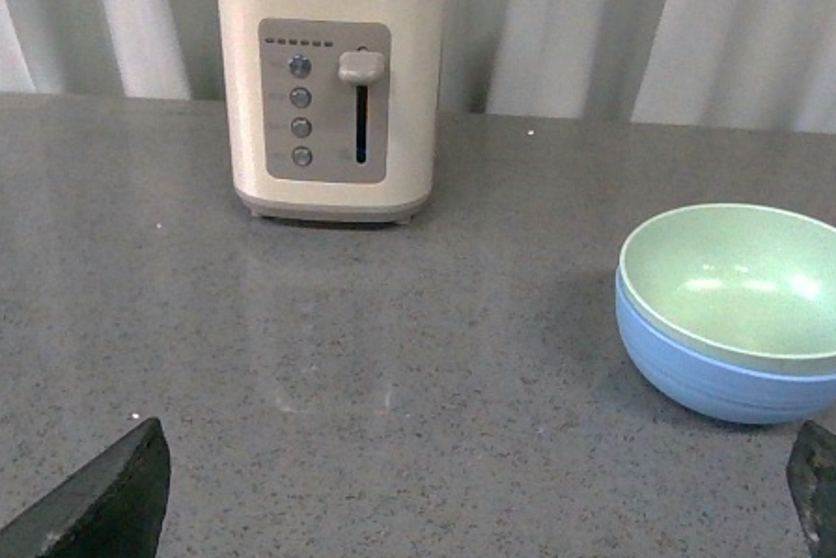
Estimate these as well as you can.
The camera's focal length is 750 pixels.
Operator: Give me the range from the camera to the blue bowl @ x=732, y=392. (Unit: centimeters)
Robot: 34.9
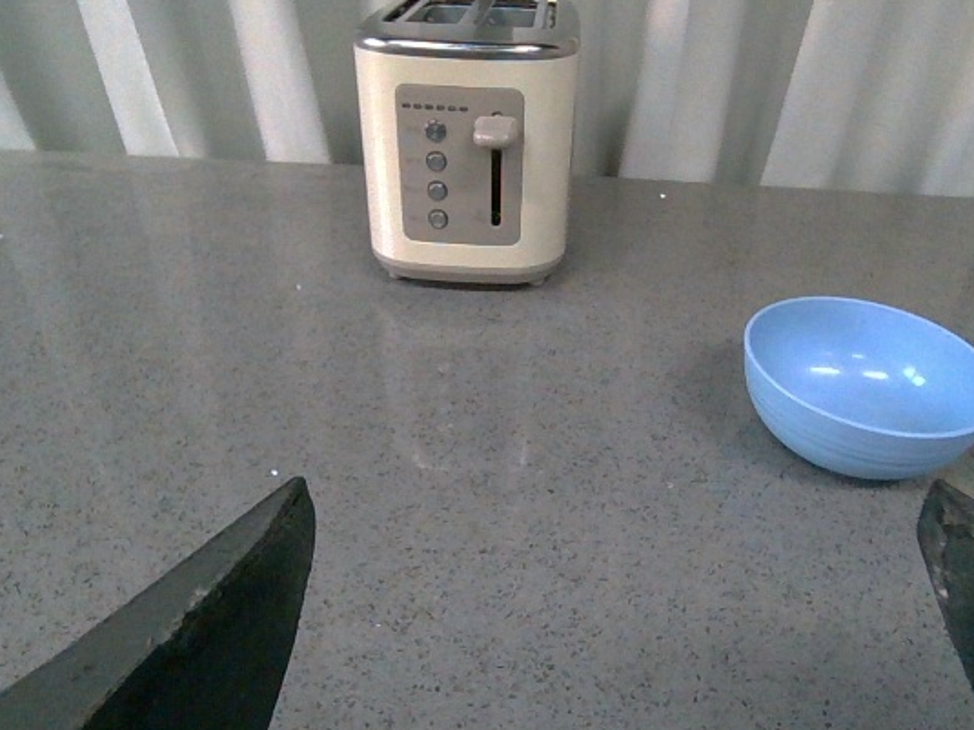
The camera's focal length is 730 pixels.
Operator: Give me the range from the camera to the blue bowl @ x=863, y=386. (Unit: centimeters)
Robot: 43.9
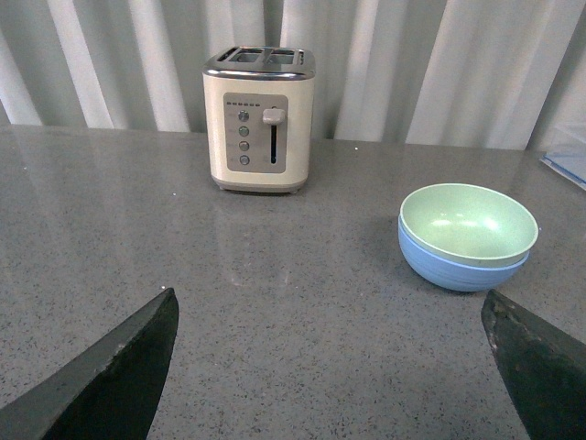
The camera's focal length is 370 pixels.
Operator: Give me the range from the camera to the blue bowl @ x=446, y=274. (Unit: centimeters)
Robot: 35.3
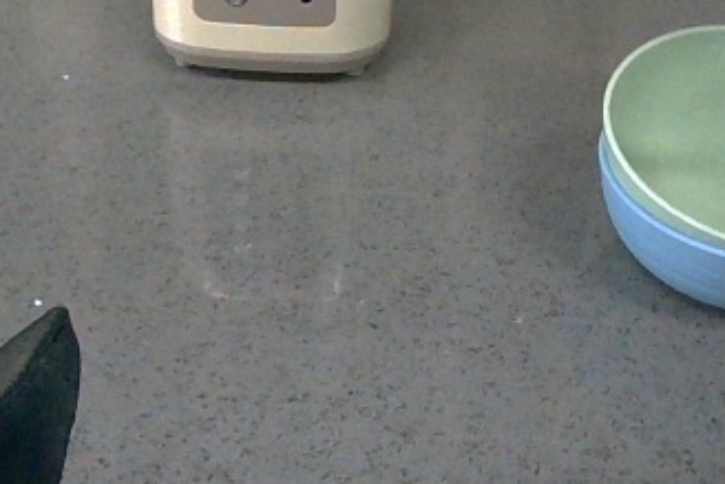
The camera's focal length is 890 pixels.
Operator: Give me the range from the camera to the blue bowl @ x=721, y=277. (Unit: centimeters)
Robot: 35.7
